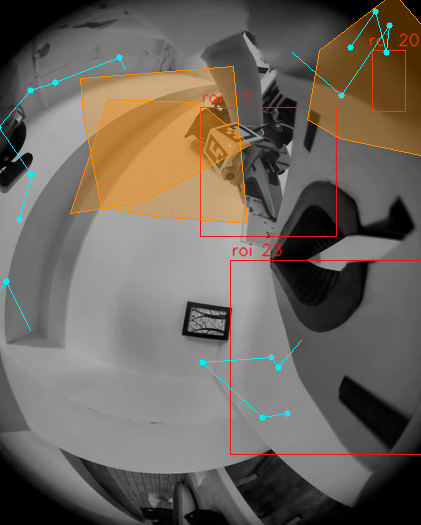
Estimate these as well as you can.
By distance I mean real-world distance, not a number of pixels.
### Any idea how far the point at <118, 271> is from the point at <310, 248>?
Around 47.0 cm.

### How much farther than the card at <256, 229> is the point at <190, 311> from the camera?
Around 21.2 cm.

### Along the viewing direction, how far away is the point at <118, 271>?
Around 35.5 cm.

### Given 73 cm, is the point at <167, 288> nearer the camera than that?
Yep.

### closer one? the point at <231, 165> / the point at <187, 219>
The point at <231, 165>.

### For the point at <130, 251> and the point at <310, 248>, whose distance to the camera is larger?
The point at <130, 251>.

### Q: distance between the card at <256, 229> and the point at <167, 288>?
Around 33.1 cm.

